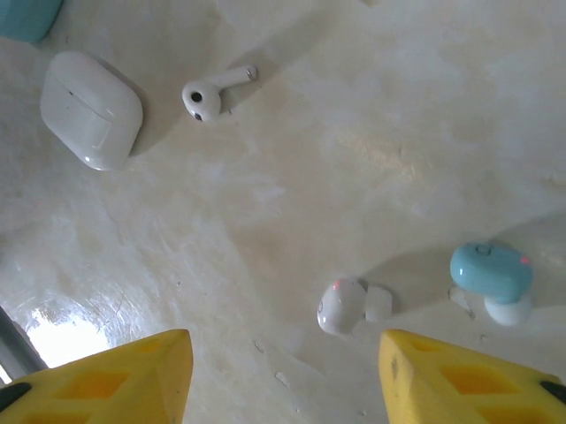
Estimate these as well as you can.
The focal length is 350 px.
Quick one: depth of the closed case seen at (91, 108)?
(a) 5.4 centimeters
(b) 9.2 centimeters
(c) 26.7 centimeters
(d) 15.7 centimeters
d
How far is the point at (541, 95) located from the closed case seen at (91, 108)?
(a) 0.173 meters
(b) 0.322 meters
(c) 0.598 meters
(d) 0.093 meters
a
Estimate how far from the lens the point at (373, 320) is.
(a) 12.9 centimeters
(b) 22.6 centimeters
a
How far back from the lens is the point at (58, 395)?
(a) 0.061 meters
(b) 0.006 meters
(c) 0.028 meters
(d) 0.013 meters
a
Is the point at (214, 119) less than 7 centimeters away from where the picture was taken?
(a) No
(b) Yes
a
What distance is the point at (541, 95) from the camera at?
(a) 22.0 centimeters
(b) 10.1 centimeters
b
